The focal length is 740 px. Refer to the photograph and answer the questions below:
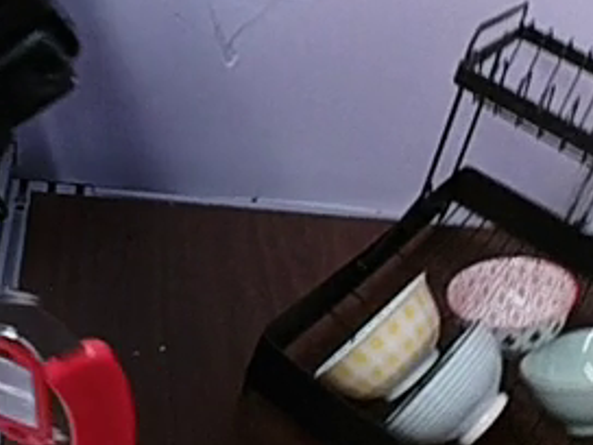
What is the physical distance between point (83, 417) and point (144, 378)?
0.41 m

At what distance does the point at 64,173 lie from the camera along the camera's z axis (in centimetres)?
78.5

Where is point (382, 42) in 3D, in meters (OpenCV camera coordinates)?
(0.093, -0.187, 0.764)

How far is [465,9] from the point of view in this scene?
0.76 m

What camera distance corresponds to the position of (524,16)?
764 millimetres

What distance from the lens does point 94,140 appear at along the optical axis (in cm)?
76.8

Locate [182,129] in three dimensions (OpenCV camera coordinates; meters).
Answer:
(-0.122, -0.099, 0.781)

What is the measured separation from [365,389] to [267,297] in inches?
6.60

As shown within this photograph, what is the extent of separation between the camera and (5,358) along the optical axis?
16.2 cm

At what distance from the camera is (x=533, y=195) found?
934 millimetres

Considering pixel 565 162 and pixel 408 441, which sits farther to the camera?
pixel 565 162

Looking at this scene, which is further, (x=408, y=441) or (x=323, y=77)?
(x=323, y=77)

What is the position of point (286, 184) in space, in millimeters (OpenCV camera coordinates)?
(-11, -44, 851)

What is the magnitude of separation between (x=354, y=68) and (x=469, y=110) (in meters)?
0.15

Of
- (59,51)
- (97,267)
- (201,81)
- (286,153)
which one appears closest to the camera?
(59,51)

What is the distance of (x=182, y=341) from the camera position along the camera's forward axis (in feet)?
1.98

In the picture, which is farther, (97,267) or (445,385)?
(97,267)

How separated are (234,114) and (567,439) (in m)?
0.47

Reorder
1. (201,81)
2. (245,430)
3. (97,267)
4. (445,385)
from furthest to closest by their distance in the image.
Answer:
(201,81) → (97,267) → (245,430) → (445,385)

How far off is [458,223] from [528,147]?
142mm

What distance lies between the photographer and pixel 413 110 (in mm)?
823

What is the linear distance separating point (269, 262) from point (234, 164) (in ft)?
0.51

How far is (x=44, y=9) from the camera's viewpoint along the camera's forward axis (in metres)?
0.19
